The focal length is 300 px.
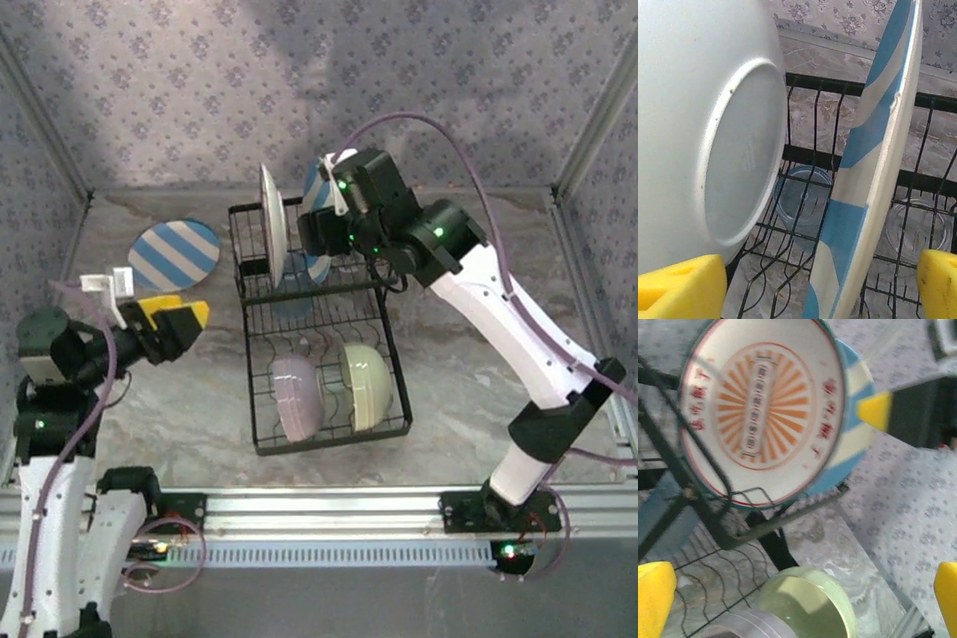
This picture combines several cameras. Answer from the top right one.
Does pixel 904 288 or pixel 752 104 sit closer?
pixel 752 104

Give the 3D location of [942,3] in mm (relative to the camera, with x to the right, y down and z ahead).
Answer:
(225, -244, 447)

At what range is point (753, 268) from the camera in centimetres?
44.6

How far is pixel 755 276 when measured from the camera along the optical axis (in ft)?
1.446

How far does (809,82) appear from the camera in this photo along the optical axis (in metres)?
0.266

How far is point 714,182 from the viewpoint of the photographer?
14.5 centimetres

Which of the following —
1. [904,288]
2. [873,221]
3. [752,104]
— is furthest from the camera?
[904,288]

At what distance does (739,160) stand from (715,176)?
2.4 cm

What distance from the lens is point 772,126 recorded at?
0.676 ft

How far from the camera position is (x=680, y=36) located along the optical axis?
4.51 inches

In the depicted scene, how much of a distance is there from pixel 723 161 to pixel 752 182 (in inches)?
1.89

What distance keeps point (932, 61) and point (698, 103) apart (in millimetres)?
546

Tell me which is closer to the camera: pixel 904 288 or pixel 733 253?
pixel 733 253

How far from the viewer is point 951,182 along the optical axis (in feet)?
1.243

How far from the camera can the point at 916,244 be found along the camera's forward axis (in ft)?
1.366

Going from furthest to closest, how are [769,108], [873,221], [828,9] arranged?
1. [828,9]
2. [769,108]
3. [873,221]

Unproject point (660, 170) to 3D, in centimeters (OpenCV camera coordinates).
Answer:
(-5.2, 0.4, 11.7)

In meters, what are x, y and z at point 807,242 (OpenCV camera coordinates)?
(0.013, 0.106, 0.388)

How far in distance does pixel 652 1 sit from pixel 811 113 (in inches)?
17.45

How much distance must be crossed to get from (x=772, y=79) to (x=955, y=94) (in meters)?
0.439

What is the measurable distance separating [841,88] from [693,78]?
0.162 metres

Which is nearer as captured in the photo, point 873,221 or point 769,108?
point 873,221

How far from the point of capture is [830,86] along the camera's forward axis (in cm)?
26.2
